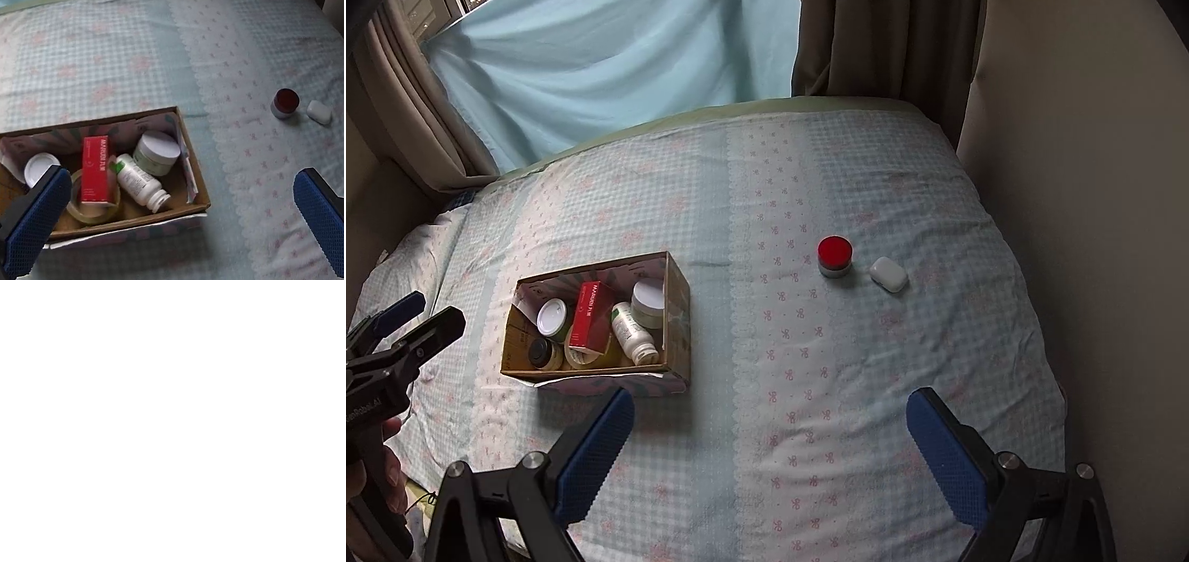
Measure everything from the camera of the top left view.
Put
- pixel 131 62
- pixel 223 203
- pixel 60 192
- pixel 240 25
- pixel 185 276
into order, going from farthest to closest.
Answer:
pixel 240 25, pixel 131 62, pixel 223 203, pixel 185 276, pixel 60 192

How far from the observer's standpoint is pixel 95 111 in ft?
1.698

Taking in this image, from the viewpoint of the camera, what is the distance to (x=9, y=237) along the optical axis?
7.1 cm

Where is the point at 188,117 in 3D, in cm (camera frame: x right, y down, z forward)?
(3.3, -4.5, 52.1)

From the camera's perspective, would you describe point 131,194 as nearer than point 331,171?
Yes

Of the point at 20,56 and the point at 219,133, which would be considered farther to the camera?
the point at 20,56

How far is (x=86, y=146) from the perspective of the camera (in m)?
0.401

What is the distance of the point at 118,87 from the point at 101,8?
276 millimetres

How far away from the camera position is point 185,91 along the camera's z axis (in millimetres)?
544

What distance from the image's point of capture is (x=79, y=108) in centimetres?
51.8

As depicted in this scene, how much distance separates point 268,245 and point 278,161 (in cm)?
16.4

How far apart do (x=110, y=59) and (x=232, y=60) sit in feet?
0.936

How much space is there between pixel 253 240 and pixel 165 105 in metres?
0.307

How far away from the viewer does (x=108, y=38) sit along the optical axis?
23.72 inches

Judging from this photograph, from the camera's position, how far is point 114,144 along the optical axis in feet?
1.496

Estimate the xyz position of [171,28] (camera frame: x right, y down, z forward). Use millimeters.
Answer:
(-3, -278, 623)

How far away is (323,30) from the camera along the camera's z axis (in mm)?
654

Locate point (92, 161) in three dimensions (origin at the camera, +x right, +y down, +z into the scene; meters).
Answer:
(-0.120, 0.035, 0.391)

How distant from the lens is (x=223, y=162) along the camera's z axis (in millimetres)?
487

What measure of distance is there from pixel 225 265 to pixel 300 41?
579mm

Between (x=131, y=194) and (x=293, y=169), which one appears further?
(x=293, y=169)

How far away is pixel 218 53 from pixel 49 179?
560 millimetres

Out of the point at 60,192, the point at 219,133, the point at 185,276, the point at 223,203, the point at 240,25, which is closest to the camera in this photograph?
the point at 60,192
